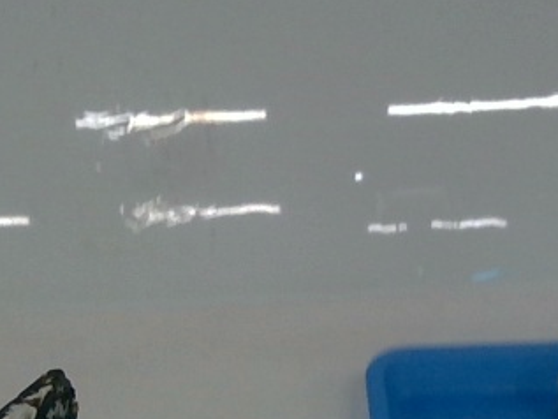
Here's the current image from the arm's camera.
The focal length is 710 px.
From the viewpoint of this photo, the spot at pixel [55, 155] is 0.721 metres away.
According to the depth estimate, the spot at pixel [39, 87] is 0.719 metres from the camera.
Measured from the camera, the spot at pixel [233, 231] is 0.719 metres away.
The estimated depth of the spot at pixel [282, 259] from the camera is 0.718 metres.
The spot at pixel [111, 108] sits 0.718 metres from the camera.
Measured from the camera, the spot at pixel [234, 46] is 0.710 metres away.
